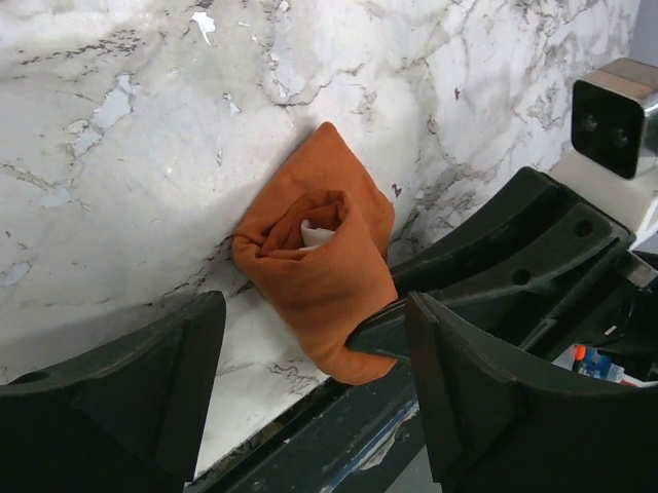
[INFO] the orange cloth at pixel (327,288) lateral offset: right: 5 mm
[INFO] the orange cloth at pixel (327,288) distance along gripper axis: 9 mm
